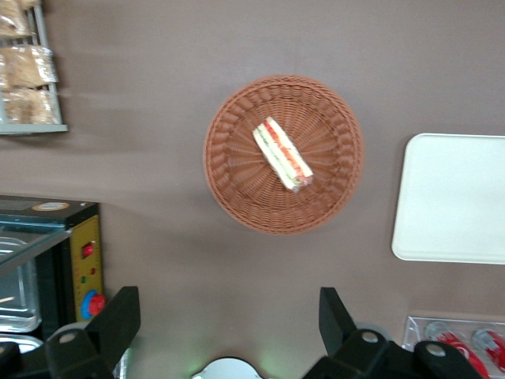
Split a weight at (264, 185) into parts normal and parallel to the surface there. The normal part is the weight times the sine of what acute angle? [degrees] 89
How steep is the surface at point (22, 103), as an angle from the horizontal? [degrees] 22
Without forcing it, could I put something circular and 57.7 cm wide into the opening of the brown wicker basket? no
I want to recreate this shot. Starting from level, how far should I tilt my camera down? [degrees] 77
